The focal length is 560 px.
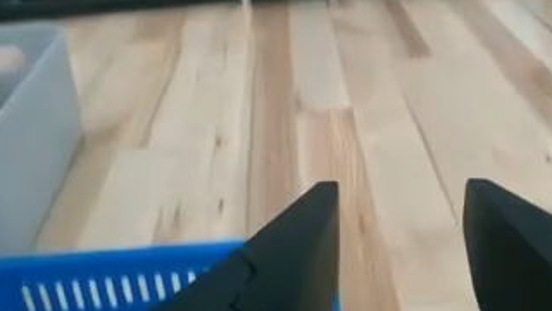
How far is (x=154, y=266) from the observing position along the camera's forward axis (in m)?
0.25

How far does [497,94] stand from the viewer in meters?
0.43

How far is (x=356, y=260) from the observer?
1.010 ft

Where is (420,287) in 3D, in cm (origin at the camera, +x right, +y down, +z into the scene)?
(7.4, 6.7, 28.4)

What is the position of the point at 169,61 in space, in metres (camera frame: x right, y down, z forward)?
(-0.103, -0.094, 0.568)

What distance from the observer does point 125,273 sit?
248 mm

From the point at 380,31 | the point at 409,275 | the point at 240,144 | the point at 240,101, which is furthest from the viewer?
the point at 380,31

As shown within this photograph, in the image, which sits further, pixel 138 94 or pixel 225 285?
pixel 138 94

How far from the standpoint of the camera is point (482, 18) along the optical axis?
22.72 inches

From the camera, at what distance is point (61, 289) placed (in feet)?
0.83

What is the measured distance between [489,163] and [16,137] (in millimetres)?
288

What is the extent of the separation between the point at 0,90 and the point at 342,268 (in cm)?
30.7

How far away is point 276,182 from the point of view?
376 millimetres

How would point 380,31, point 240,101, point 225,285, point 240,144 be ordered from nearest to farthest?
point 225,285 → point 240,144 → point 240,101 → point 380,31

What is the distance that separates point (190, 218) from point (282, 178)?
6.4 cm

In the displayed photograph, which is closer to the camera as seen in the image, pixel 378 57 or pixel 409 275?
pixel 409 275

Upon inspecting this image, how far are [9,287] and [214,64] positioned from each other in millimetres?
334

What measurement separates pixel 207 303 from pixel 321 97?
0.41 m

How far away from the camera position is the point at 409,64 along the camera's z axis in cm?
50.1

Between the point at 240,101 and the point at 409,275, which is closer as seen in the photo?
the point at 409,275

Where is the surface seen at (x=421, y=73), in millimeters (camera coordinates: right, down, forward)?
(129, -72, 481)

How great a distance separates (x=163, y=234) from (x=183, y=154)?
0.281 ft

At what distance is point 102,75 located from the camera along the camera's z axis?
1.841 ft
